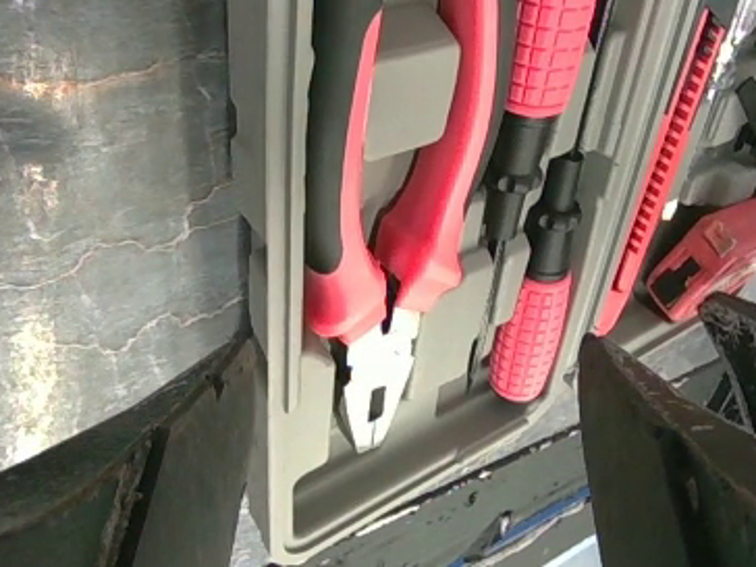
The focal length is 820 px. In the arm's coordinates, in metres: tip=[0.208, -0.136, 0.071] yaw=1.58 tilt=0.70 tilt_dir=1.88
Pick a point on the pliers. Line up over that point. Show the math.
Pliers: pixel (364, 298)
Going straight down, the gripper lands at: (298, 250)
Offset right in the picture ≈ 0.016 m
Offset up in the picture ≈ -0.022 m
Picture right, in the arm's axes = (cos(yaw), sin(yaw)) = (cos(1.58), sin(1.58)) = (-0.009, 1.000)
Picture up, in the arm's axes = (-sin(yaw), cos(yaw)) = (-1.000, -0.009)
Move = offset right * picture right + offset up * picture up = 0.016 * (-0.009, 1.000) + (-0.022) * (-1.000, -0.009) = (0.022, 0.016) m
Target = tip + move = (0.208, -0.136) + (0.022, 0.016) = (0.230, -0.120) m
Length of the move = sqrt(0.022^2 + 0.016^2) = 0.027 m
Lined up before moving (within 0.02 m)? 0.027 >= 0.02, so no
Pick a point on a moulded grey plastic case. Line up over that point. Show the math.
Moulded grey plastic case: pixel (314, 491)
Going straight down, the gripper lands at: (298, 250)
Offset right in the picture ≈ 0.003 m
Offset up in the picture ≈ -0.107 m
Picture right, in the arm's axes = (cos(yaw), sin(yaw)) = (cos(1.58), sin(1.58)) = (-0.009, 1.000)
Picture up, in the arm's axes = (-sin(yaw), cos(yaw)) = (-1.000, -0.009)
Move = offset right * picture right + offset up * picture up = 0.003 * (-0.009, 1.000) + (-0.107) * (-1.000, -0.009) = (0.107, 0.004) m
Target = tip + move = (0.208, -0.136) + (0.107, 0.004) = (0.315, -0.132) m
Length of the move = sqrt(0.107^2 + 0.004^2) = 0.107 m
Lined up before moving (within 0.02 m)? 0.107 >= 0.02, so no
